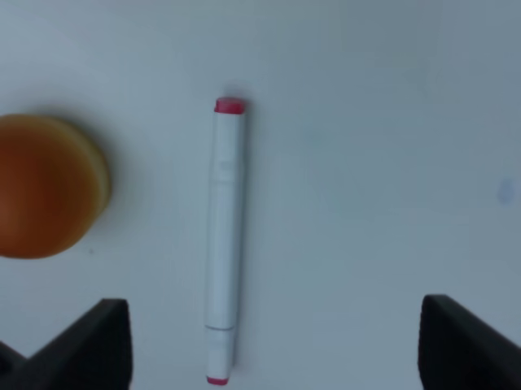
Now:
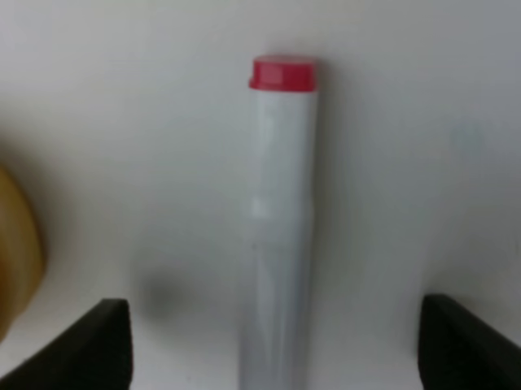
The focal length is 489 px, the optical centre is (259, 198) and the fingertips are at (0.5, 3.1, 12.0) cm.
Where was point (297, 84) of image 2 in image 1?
[234, 111]
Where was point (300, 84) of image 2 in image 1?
[236, 110]
